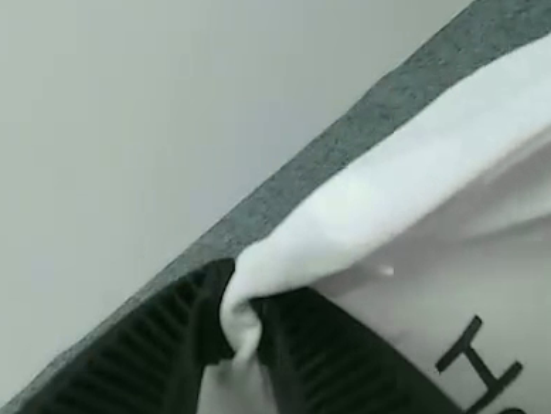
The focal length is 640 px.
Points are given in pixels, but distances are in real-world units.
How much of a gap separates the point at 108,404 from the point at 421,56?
0.619 m

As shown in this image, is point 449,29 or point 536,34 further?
point 449,29

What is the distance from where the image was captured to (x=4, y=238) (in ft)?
1.755

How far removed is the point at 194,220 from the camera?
0.616 metres

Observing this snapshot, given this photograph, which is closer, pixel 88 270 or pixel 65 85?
pixel 65 85

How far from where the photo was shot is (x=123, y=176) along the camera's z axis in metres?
0.563

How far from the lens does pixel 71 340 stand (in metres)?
0.605

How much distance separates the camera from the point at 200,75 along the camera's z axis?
21.98 inches

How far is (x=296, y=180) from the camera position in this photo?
61.9 cm

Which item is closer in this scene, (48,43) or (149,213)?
(48,43)

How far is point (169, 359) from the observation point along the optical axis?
4.13 inches

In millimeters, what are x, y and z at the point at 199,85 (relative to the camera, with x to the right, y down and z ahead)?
(-68, -107, 561)

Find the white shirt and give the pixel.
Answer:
(507, 141)

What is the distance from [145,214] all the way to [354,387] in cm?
50.8

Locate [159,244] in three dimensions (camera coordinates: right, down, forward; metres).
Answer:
(-0.110, 0.035, 0.608)

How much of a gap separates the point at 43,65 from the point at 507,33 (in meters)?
0.431

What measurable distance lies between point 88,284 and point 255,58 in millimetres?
256

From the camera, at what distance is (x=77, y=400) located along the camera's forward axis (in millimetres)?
94
